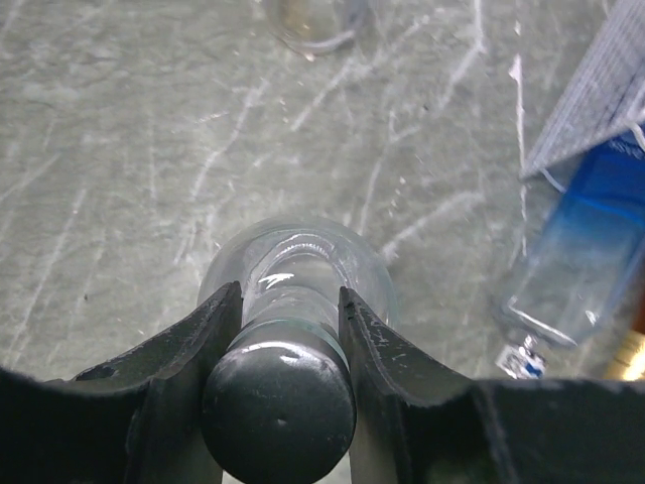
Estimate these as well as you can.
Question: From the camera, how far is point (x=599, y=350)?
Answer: Point (x=599, y=350) is at a depth of 0.356m.

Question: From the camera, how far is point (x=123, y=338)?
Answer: Point (x=123, y=338) is at a depth of 0.358m.

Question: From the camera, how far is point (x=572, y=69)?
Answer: Point (x=572, y=69) is at a depth of 0.375m.

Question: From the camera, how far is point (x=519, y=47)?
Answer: Point (x=519, y=47) is at a depth of 0.376m.

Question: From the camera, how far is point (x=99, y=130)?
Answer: Point (x=99, y=130) is at a depth of 0.371m.

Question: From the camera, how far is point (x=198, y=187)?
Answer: Point (x=198, y=187) is at a depth of 0.367m.

